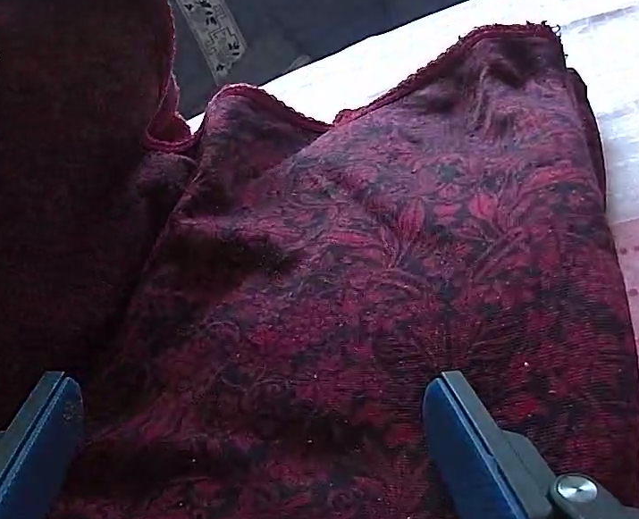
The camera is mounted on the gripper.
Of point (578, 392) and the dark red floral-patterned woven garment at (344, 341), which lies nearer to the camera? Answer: point (578, 392)
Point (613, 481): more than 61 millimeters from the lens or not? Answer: yes
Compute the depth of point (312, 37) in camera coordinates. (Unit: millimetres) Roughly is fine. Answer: about 1157 millimeters
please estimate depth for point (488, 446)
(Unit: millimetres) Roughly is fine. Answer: about 95 millimeters
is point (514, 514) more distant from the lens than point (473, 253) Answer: no
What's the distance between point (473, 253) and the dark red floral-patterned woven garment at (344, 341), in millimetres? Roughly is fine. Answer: about 45 millimeters
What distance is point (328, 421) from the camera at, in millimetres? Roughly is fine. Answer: about 141 millimeters
